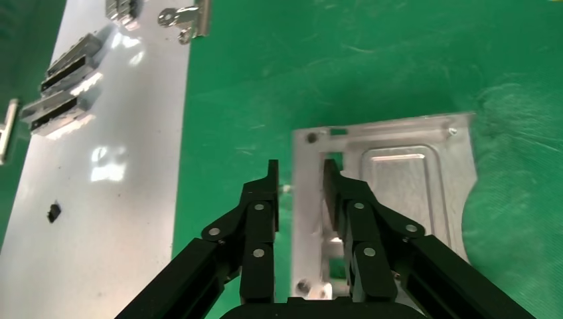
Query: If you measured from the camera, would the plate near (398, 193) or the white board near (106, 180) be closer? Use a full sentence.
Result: Between the plate near (398, 193) and the white board near (106, 180), the lens is nearest to the plate.
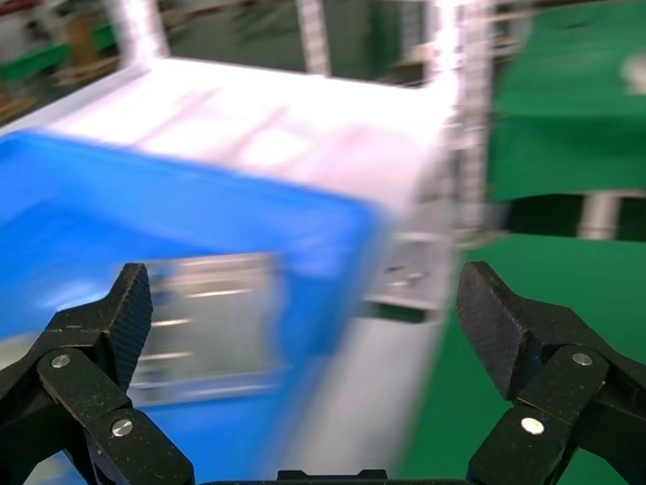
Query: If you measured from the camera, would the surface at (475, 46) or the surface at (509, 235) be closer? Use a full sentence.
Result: Between the surface at (475, 46) and the surface at (509, 235), the lens is nearest to the surface at (509, 235).
